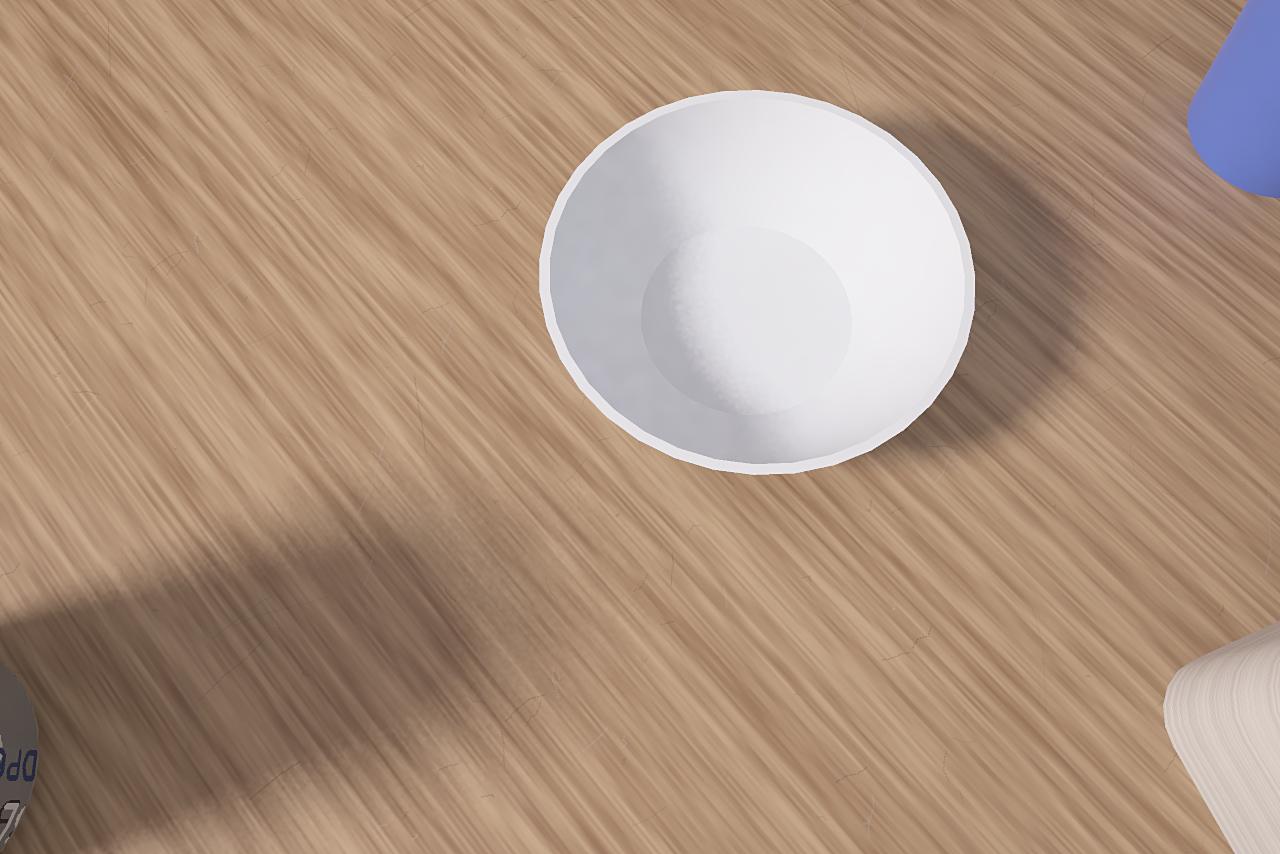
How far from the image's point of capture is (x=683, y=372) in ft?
1.022

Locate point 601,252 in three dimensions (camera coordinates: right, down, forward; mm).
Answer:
(-12, -55, 312)

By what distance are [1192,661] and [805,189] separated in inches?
7.17

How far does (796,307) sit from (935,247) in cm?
4.6

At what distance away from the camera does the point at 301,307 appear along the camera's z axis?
32.5 centimetres

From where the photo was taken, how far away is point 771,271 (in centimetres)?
32.4

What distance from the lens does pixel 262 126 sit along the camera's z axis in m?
0.351

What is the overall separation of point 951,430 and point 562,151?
16.2cm

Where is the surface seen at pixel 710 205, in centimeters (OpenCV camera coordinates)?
(2.3, -7.3, 32.8)

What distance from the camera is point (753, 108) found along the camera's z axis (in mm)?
312

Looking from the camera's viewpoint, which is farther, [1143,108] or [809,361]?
[1143,108]

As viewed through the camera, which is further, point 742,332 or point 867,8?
point 867,8

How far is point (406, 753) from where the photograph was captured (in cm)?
27.6

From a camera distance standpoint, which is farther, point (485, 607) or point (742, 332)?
point (742, 332)

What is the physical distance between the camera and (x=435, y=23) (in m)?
0.366

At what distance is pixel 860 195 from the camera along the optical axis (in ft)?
1.037

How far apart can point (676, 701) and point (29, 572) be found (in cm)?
19.6
